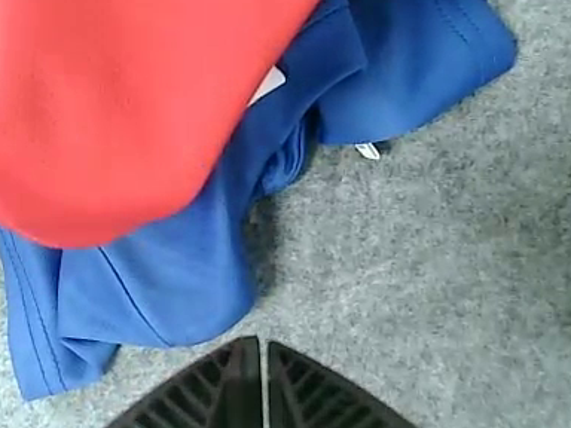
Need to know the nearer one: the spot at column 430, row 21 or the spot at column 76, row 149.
the spot at column 76, row 149

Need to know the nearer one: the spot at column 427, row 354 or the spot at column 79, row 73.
the spot at column 79, row 73

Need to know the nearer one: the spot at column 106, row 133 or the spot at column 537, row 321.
the spot at column 106, row 133

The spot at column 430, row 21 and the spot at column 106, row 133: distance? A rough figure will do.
5 inches

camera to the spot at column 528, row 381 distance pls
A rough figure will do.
9 inches

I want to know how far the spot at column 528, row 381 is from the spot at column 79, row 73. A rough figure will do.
7 inches

